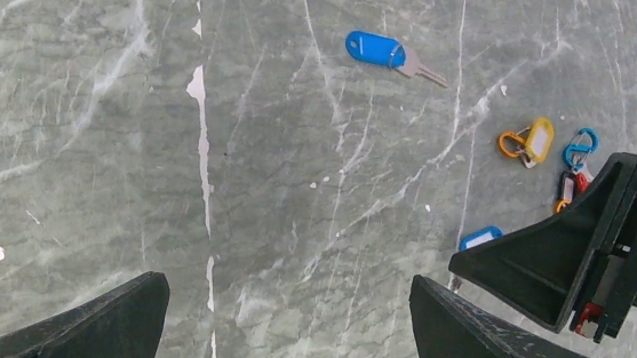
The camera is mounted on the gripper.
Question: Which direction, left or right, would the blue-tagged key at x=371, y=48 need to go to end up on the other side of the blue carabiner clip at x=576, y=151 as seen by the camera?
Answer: right

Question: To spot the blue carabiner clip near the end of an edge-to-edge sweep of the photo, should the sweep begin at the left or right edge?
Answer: left

